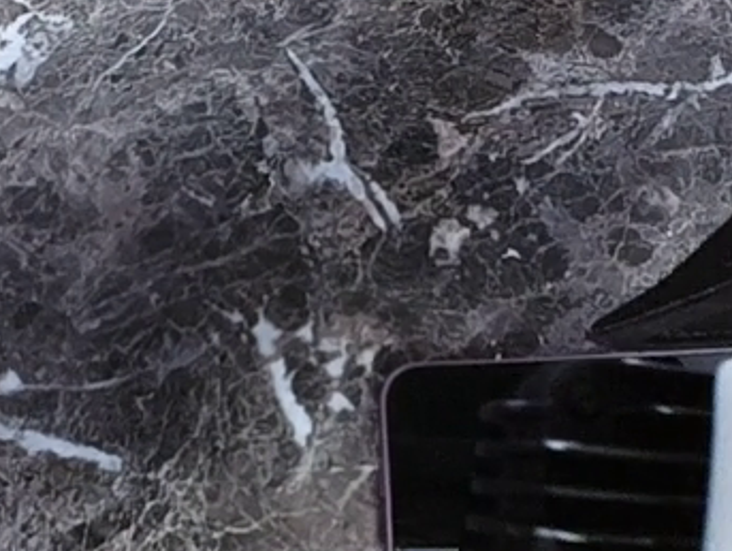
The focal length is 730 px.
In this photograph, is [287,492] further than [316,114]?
No

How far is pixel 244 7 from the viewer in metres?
0.24

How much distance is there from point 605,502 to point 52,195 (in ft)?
0.62

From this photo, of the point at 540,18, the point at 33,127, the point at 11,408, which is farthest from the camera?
the point at 540,18

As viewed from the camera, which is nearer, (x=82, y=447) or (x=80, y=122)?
(x=82, y=447)

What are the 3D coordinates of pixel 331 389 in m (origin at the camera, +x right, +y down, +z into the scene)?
(-0.010, 0.034, 0.217)

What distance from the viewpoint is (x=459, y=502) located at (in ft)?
0.68

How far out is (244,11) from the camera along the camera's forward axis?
0.790 feet

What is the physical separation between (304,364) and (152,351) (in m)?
0.04

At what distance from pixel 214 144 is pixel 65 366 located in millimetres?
83

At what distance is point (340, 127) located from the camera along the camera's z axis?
0.780 ft

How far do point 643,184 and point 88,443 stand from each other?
21.1 centimetres

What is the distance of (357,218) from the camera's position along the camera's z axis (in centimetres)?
23.1

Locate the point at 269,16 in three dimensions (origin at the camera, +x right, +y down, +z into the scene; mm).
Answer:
(-32, -90, 243)

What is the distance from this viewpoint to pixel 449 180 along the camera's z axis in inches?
9.52

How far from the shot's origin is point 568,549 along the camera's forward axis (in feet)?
0.25

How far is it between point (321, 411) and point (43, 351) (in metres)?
0.09

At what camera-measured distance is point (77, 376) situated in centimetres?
20.1

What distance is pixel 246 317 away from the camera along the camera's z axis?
0.22 m

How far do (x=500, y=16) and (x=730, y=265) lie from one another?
150 millimetres

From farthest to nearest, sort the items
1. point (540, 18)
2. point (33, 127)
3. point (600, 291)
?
point (540, 18)
point (600, 291)
point (33, 127)

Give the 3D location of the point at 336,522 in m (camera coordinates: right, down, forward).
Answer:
(-0.008, 0.072, 0.207)

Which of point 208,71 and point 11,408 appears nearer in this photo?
point 11,408
